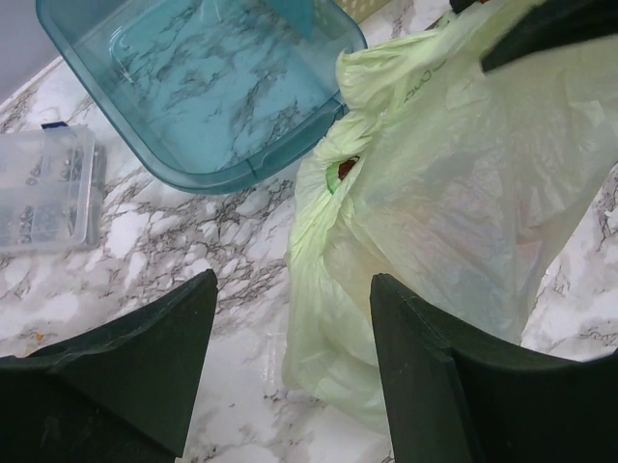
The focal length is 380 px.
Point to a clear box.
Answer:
[43, 188]

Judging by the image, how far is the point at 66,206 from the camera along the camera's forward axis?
1.338 feet

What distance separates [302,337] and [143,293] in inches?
8.71

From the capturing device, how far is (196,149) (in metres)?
0.44

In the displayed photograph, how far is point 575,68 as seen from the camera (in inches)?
9.70

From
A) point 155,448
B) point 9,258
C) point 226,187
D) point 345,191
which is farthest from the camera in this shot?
point 9,258

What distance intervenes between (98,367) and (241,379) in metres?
0.32

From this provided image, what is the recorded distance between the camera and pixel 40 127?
18.39 inches

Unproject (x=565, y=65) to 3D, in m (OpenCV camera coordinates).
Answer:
(0.167, -0.113, 0.246)

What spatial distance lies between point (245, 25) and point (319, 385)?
17.69 inches

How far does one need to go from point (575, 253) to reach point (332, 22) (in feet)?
1.12

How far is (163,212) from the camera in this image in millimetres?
422

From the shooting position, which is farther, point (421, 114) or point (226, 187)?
point (226, 187)

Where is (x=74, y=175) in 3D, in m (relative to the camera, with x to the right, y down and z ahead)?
(-0.261, -0.067, 0.412)

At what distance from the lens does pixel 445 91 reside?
254mm

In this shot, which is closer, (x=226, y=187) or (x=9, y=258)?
(x=226, y=187)

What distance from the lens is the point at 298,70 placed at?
1.522 feet

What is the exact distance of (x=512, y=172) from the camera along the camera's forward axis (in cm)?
27.0
